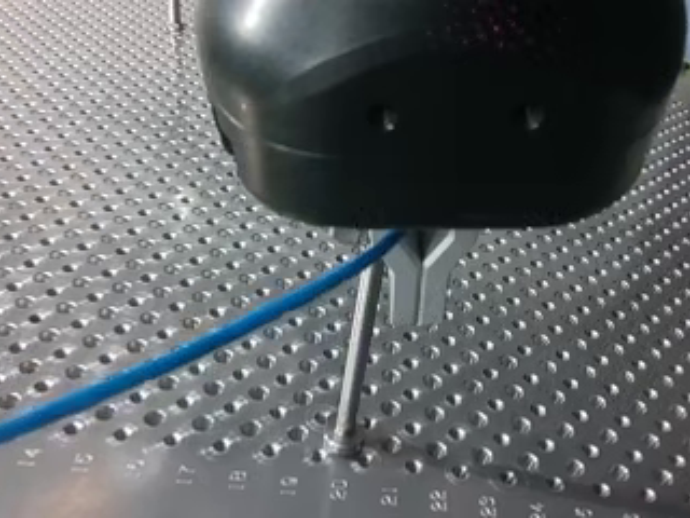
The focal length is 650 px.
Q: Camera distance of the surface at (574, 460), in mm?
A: Close to 281 mm.
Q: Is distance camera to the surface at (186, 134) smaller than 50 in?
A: Yes
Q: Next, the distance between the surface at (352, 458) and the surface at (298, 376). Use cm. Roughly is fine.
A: Around 5 cm, point to point.
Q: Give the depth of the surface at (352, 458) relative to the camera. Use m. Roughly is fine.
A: It's 0.27 m away.
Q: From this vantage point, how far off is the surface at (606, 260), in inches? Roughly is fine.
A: 16 in.
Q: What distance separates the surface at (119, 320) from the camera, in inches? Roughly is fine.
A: Roughly 13 in from the viewpoint.
